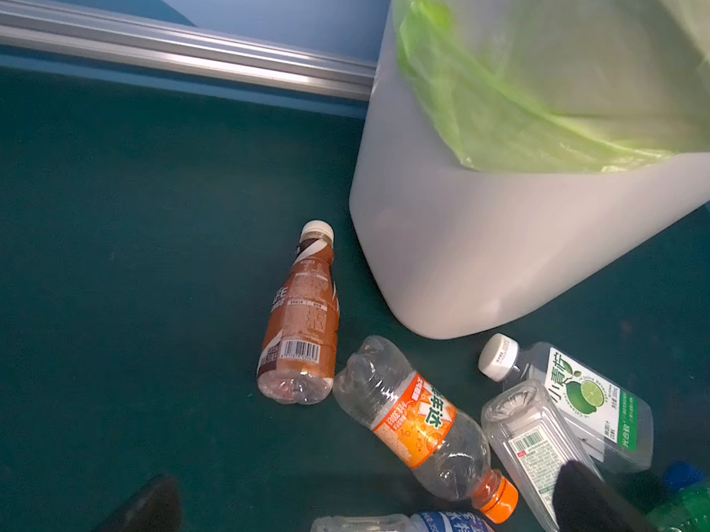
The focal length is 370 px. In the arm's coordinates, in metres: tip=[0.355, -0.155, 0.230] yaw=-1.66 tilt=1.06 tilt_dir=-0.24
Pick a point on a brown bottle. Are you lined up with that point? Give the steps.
Brown bottle: pixel (296, 362)
Going straight down, the gripper lands at: (278, 505)
Error right in the picture ≈ -0.002 m
Error up in the picture ≈ 0.077 m
Picture right, in the arm's axes = (cos(yaw), sin(yaw)) = (cos(-1.66), sin(-1.66)) = (-0.089, -0.996)
Picture up, in the arm's axes = (-sin(yaw), cos(yaw)) = (0.996, -0.089)
Move = error right * picture right + error up * picture up = -0.002 * (-0.089, -0.996) + 0.077 * (0.996, -0.089) = (0.077, -0.005) m
Target = tip + move = (0.355, -0.155) + (0.077, -0.005) = (0.432, -0.160) m
Distance to move = sqrt(0.077^2 + (-0.005)^2) = 0.077 m
Lined up (within 0.02 m)? 0.077 >= 0.02, so no
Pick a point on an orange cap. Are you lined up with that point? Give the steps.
Orange cap: pixel (501, 505)
Going straight down, the gripper lands at: (278, 505)
Error right in the picture ≈ 0.159 m
Error up in the picture ≈ -0.002 m
Picture right, in the arm's axes = (cos(yaw), sin(yaw)) = (cos(-1.66), sin(-1.66)) = (-0.089, -0.996)
Picture up, in the arm's axes = (-sin(yaw), cos(yaw)) = (0.996, -0.089)
Move = error right * picture right + error up * picture up = 0.159 * (-0.089, -0.996) + (-0.002) * (0.996, -0.089) = (-0.016, -0.158) m
Target = tip + move = (0.355, -0.155) + (-0.016, -0.158) = (0.339, -0.313) m
Distance to move = sqrt((-0.016)^2 + (-0.158)^2) = 0.159 m
Lined up (within 0.02 m)? 0.159 >= 0.02, so no
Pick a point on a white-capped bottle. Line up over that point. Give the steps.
White-capped bottle: pixel (608, 415)
Going straight down, the gripper lands at: (278, 505)
Error right in the picture ≈ 0.278 m
Error up in the picture ≈ 0.061 m
Picture right, in the arm's axes = (cos(yaw), sin(yaw)) = (cos(-1.66), sin(-1.66)) = (-0.089, -0.996)
Picture up, in the arm's axes = (-sin(yaw), cos(yaw)) = (0.996, -0.089)
Move = error right * picture right + error up * picture up = 0.278 * (-0.089, -0.996) + 0.061 * (0.996, -0.089) = (0.036, -0.282) m
Target = tip + move = (0.355, -0.155) + (0.036, -0.282) = (0.391, -0.437) m
Distance to move = sqrt(0.036^2 + (-0.282)^2) = 0.284 m
Lined up before the move (within 0.02 m)? 0.284 >= 0.02, so no
